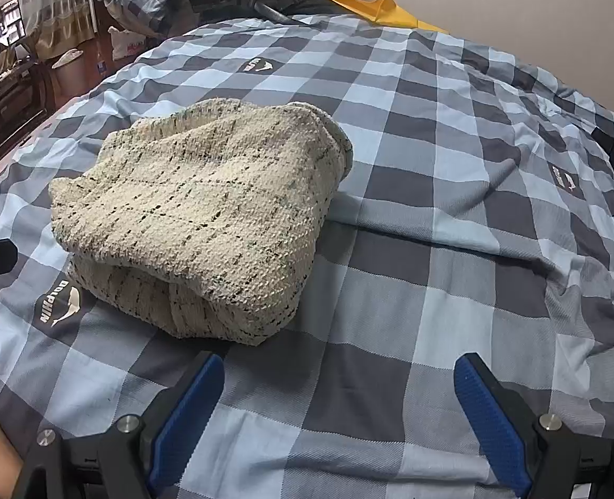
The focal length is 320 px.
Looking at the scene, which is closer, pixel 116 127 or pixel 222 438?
pixel 222 438

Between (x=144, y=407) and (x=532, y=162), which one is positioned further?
(x=532, y=162)

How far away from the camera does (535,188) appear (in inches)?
15.31

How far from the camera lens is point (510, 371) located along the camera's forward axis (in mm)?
236

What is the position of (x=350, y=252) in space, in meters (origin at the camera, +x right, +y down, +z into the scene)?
(0.042, 0.003, 0.307)

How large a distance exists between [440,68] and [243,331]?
27.89 inches

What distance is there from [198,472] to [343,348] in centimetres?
15.5

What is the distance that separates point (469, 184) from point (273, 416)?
0.353 m

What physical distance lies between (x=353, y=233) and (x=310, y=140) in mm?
118

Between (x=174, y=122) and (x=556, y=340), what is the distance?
0.430 meters

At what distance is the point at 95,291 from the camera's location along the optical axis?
9.74 inches

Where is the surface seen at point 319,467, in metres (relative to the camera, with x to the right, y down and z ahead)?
(0.005, 0.156, 0.193)

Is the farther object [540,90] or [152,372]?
[540,90]

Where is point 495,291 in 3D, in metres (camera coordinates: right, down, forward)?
(0.192, 0.041, 0.287)

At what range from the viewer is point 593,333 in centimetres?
25.1

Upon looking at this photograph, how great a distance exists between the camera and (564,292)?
282 millimetres

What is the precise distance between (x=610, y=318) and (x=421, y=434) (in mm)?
304

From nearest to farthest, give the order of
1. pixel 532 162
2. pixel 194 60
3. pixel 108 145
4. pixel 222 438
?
1. pixel 222 438
2. pixel 108 145
3. pixel 532 162
4. pixel 194 60

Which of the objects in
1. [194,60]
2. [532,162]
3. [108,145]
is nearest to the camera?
[108,145]

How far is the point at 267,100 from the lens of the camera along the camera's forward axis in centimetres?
48.3

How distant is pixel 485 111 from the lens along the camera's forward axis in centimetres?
52.1

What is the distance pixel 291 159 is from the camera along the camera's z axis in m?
0.220

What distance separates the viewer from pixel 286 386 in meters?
0.231
